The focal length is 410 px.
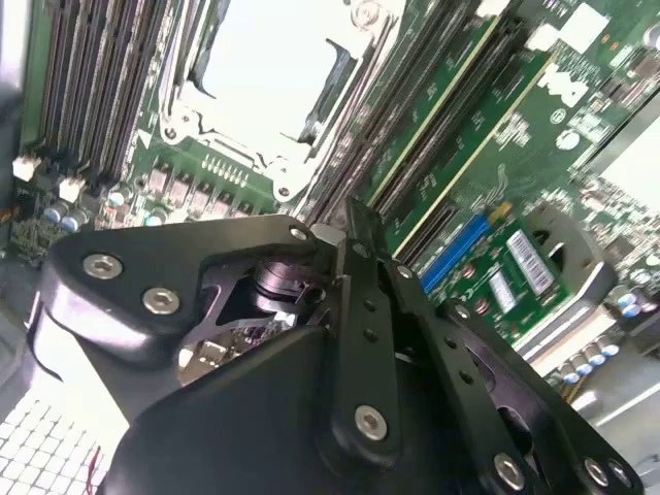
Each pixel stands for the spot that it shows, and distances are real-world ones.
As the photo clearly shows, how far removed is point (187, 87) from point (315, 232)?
0.272 ft

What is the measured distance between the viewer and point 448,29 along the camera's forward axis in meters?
0.150

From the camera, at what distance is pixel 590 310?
0.131m

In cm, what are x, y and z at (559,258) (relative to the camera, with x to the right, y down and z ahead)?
(8.1, 0.5, 14.2)

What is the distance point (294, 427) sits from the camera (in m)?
0.066

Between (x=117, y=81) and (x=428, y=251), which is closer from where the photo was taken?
(x=117, y=81)

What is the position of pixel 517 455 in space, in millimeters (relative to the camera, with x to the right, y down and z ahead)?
(34, 38, 72)

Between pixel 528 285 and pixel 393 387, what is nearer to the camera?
pixel 393 387

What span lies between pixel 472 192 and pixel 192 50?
0.133 metres

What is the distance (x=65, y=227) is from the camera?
20.9 cm

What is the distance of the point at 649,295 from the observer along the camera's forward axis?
205 millimetres

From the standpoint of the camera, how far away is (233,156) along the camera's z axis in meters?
0.181

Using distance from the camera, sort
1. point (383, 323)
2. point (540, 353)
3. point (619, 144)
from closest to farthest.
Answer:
point (383, 323)
point (540, 353)
point (619, 144)

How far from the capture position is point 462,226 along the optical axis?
19.6 centimetres

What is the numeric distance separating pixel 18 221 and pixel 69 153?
0.061 metres

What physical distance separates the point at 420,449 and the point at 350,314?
0.100 feet

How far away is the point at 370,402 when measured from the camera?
0.069 m

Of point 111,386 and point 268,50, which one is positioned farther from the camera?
point 268,50

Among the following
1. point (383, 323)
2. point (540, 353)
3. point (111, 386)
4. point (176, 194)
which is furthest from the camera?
point (176, 194)

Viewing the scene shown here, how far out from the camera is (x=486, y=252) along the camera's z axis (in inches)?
6.94

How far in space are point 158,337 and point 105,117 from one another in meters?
0.147

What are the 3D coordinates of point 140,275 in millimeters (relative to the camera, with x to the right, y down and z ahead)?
(-35, 6, 76)
